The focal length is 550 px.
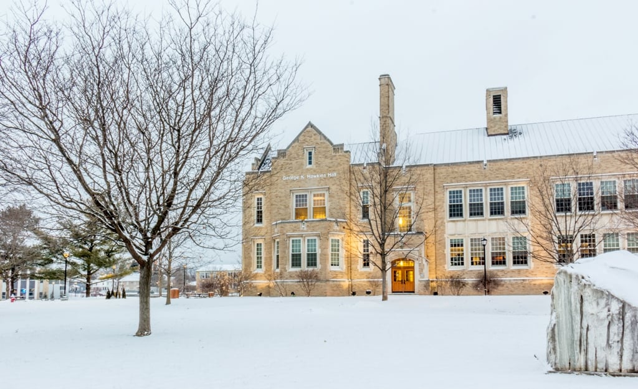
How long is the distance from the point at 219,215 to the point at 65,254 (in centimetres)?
2615

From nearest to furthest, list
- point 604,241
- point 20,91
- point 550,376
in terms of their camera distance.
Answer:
point 550,376
point 20,91
point 604,241

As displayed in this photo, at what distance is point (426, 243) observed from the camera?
1409 inches

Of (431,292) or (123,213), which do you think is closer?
(123,213)

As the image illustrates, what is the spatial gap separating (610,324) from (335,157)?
30.3 m

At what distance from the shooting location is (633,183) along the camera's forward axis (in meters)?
29.0

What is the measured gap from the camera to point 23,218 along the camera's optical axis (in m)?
27.2

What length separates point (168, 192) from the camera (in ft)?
47.1

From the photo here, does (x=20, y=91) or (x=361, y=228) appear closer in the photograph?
(x=20, y=91)

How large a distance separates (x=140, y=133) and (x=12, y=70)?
3.20 metres

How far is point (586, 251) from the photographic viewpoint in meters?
33.2

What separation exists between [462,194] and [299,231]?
10.9 metres

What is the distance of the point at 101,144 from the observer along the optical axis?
1303cm

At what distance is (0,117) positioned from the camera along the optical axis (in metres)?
14.5

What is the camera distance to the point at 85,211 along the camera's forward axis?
12859 millimetres

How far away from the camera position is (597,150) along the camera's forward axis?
34219 millimetres

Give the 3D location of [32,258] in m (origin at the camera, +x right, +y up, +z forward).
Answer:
(-21.61, -4.84, 41.78)

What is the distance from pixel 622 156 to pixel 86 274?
4070 cm

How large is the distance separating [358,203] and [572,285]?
84.5ft

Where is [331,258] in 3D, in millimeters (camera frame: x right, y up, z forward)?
(787, -4159, 35875)

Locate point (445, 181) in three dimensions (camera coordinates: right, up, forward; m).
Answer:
(8.33, 0.86, 36.38)

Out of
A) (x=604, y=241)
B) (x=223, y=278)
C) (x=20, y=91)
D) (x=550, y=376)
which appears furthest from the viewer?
(x=223, y=278)
